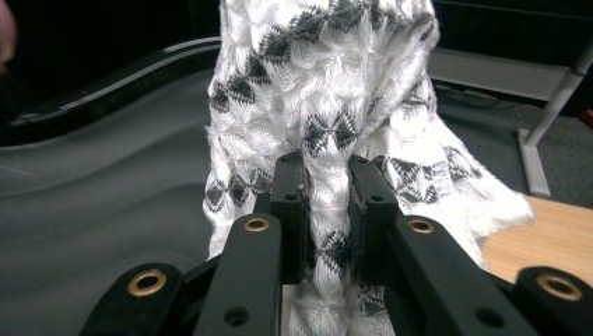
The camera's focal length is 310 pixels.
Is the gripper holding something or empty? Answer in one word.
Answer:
holding
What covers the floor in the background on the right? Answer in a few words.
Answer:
dark grey carpet
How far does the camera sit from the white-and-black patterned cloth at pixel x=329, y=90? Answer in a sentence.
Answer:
From the lens, the white-and-black patterned cloth at pixel x=329, y=90 is about 9 cm away.
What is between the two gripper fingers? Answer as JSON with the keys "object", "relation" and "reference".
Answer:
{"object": "white-and-black knitted cloth", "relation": "between", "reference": "gripper fingers"}
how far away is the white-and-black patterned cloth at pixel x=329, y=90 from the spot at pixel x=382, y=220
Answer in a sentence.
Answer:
The spot at pixel x=382, y=220 and the white-and-black patterned cloth at pixel x=329, y=90 sit about 4 cm from each other.
